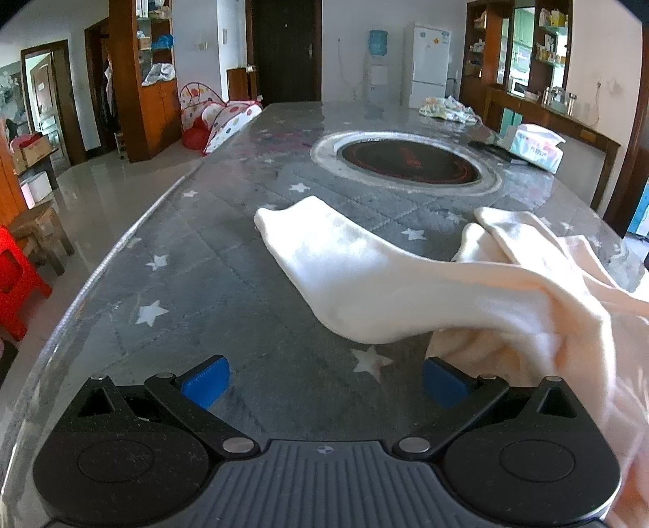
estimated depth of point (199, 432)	2.5in.
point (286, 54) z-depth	129.9in.
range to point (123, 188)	82.8in.
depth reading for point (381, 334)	6.6in.
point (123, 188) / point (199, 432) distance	111.5in.
